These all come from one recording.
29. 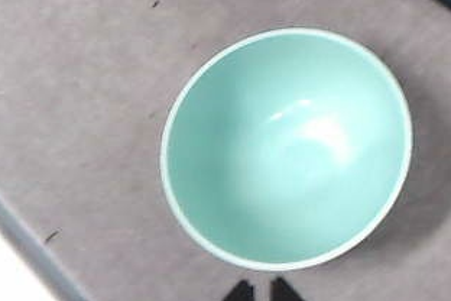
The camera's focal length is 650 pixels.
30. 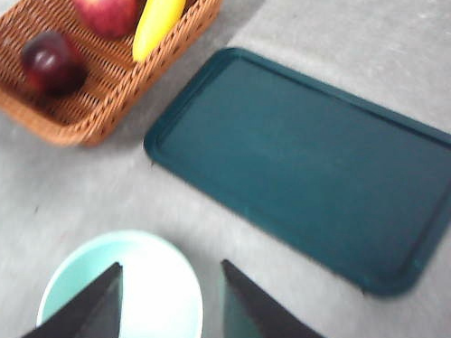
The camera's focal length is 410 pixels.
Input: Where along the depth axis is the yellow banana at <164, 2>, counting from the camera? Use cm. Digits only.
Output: 42.0
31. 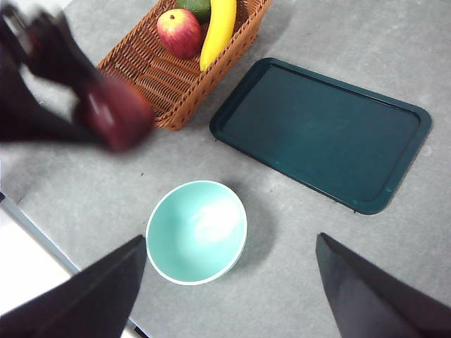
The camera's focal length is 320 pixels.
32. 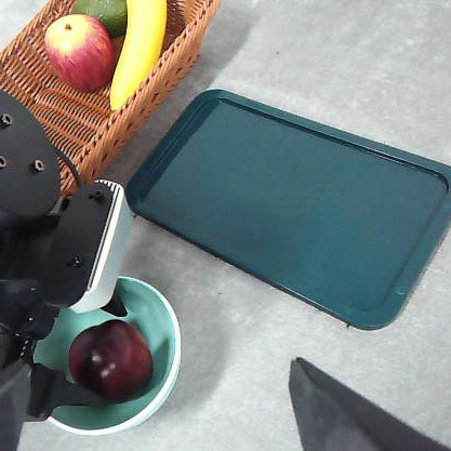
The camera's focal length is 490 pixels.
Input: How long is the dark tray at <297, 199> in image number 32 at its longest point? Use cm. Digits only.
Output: 26.9
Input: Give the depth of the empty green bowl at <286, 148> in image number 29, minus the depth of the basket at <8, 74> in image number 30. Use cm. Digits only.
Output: -10.5
